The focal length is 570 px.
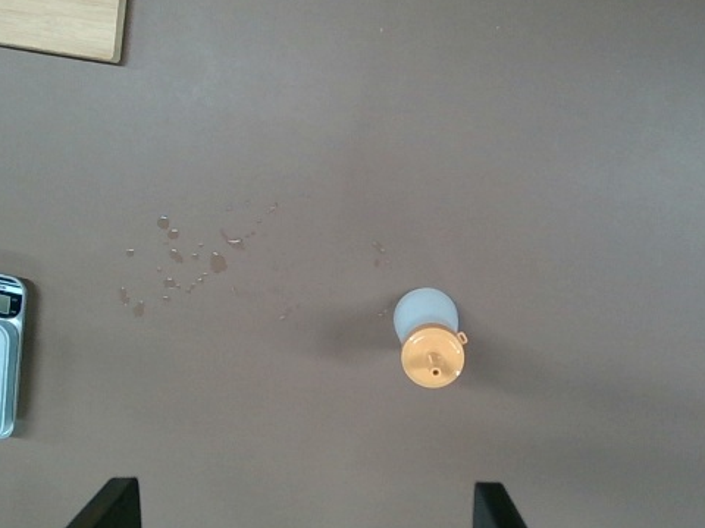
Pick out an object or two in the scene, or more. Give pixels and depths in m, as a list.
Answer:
- bottle [431, 338]: 0.472 m

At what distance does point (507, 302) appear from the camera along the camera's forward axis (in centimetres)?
62.4

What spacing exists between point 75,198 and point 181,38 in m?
0.217

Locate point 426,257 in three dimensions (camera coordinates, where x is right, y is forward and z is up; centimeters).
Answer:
(8.1, 62.5, 0.7)

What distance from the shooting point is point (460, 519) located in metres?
0.660

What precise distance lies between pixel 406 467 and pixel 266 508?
179mm

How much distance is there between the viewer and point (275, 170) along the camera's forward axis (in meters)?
0.628

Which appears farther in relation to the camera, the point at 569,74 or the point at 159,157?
the point at 159,157

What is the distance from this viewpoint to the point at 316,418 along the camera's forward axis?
660 mm

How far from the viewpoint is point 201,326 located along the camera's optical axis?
65.7 centimetres

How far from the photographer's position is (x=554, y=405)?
2.078 feet

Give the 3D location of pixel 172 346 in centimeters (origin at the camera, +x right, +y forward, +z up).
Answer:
(-21.2, 66.4, -9.8)

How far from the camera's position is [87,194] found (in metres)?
0.649

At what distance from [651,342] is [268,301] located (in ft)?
1.397

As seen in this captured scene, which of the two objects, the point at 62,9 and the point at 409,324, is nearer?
the point at 409,324

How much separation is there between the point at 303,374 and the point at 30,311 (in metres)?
0.338

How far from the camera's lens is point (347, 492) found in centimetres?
66.8
